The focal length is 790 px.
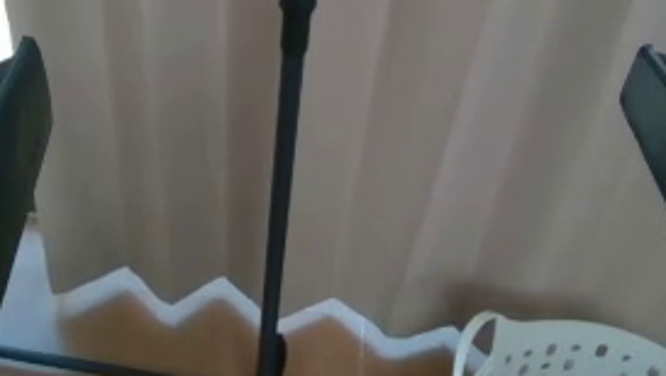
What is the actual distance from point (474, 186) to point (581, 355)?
10.70 inches

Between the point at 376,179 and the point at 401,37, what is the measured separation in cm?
26.3

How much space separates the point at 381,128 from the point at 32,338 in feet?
2.31

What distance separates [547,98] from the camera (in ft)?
3.53

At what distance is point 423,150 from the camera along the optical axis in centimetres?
114.1

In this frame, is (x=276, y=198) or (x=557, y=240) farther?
(x=557, y=240)

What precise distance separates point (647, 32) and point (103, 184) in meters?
0.82

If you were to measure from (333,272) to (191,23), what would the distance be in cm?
55.4

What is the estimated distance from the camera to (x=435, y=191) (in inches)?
46.29

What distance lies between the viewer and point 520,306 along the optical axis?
52.72 inches

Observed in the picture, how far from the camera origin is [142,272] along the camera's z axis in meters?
1.39

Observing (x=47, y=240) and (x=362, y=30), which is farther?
(x=47, y=240)

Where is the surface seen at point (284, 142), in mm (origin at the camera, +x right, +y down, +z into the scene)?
(-49, -47, 800)

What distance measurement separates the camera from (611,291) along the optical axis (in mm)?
1325

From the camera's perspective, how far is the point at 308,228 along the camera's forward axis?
128.7 cm

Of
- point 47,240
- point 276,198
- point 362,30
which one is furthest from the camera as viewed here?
point 47,240

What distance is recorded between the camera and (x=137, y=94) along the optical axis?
108.9 centimetres

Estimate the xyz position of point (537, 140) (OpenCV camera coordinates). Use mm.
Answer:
(285, -69, 1122)

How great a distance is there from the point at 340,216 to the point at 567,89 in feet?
1.40

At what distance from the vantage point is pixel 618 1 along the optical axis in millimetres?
950

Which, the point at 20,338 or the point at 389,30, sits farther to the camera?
the point at 20,338

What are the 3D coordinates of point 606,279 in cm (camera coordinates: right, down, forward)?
(43.2, 14.1, 130.2)

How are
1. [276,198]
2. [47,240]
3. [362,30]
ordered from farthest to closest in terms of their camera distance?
[47,240], [362,30], [276,198]
